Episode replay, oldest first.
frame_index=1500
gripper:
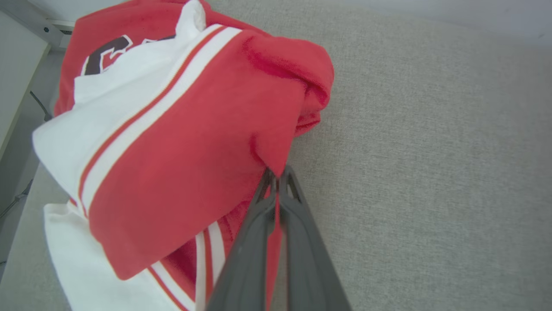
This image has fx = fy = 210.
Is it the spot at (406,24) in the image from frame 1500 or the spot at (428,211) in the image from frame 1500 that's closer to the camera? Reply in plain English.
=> The spot at (428,211) in the image from frame 1500, I think.
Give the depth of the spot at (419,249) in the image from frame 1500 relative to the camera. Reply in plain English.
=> The camera is 12.6 centimeters from the spot at (419,249) in the image from frame 1500.
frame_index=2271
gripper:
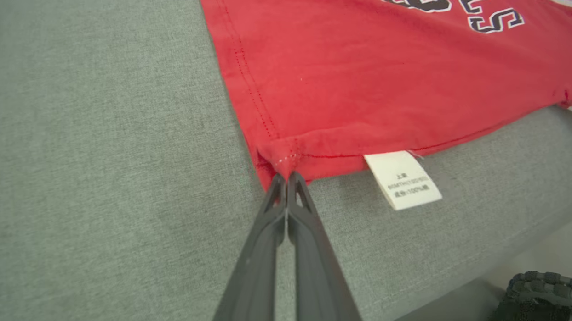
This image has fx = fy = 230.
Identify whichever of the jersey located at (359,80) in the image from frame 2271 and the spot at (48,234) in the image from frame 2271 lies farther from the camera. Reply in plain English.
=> the jersey located at (359,80) in the image from frame 2271
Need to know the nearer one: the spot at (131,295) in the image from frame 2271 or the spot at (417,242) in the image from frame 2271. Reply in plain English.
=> The spot at (131,295) in the image from frame 2271 is closer to the camera.
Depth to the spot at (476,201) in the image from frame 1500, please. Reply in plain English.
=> The spot at (476,201) in the image from frame 1500 sits about 13.0 centimeters away.
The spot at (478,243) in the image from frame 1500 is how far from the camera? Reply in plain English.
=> The camera is 12.4 centimeters from the spot at (478,243) in the image from frame 1500.
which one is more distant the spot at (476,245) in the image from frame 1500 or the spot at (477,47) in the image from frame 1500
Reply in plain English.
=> The spot at (477,47) in the image from frame 1500 is the more distant one.
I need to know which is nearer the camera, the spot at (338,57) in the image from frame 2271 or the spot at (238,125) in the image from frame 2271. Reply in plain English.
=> The spot at (238,125) in the image from frame 2271, by the look of it.
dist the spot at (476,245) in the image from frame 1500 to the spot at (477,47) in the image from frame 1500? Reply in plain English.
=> About 15.6 centimeters, straight-line.
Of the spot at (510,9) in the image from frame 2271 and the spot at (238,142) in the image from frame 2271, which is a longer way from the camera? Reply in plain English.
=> The spot at (510,9) in the image from frame 2271 sits farther back.
